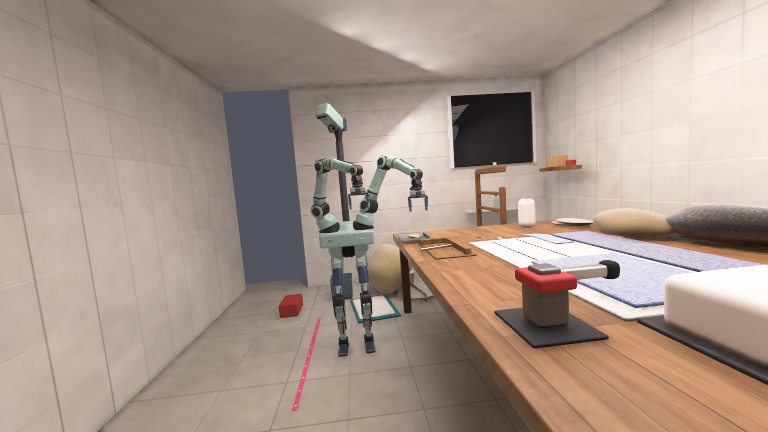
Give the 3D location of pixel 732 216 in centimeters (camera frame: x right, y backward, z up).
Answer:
(175.5, -157.7, -0.3)

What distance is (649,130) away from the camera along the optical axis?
2.619 meters

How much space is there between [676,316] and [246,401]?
6.740ft

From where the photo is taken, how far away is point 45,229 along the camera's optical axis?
4.906 ft

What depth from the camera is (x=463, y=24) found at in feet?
8.219

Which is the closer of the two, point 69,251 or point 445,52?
point 69,251

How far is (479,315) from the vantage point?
1066 millimetres

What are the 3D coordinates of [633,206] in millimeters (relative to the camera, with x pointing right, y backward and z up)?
(2255, -2829, 86)

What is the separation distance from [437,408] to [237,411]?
1116mm

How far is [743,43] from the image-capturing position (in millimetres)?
1957

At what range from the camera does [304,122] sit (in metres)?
3.729

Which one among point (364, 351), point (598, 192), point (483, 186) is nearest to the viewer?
point (364, 351)

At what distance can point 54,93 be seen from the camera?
1.599 meters

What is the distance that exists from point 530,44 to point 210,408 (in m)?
3.835

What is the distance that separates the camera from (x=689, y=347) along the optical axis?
791 mm

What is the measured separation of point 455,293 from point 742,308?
30.88 inches

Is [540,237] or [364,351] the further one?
[364,351]

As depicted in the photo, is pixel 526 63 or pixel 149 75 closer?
pixel 149 75

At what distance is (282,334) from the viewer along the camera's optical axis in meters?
2.674

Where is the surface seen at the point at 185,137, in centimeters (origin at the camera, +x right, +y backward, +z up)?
(-179.6, -283.2, 71.0)

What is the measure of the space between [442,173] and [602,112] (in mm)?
1725

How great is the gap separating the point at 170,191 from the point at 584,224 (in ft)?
11.044

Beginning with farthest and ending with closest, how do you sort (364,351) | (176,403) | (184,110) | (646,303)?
1. (184,110)
2. (364,351)
3. (176,403)
4. (646,303)
